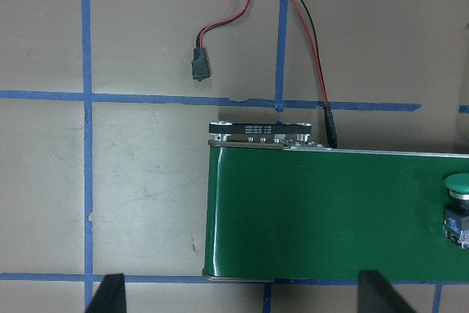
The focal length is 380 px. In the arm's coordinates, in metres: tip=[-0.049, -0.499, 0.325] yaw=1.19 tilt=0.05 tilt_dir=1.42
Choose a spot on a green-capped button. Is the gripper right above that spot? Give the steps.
Green-capped button: at (457, 182)
Going straight down, the gripper lands at: (210, 171)
Offset right in the picture ≈ 0.271 m
Offset up in the picture ≈ -0.018 m
Picture right, in the arm's axes = (cos(yaw), sin(yaw)) = (cos(1.19), sin(1.19)) = (0.372, 0.928)
Picture up, in the arm's axes = (-sin(yaw), cos(yaw)) = (-0.928, 0.372)
Move = offset right × picture right + offset up × picture up = 0.271 × (0.372, 0.928) + (-0.018) × (-0.928, 0.372) = (0.118, 0.245) m
Goal = tip + move = (-0.049, -0.499) + (0.118, 0.245) = (0.069, -0.254) m
Distance to move = √(0.118² + 0.245²) = 0.272 m
Lined up (within 0.02 m)? 0.272 ≥ 0.02, so no
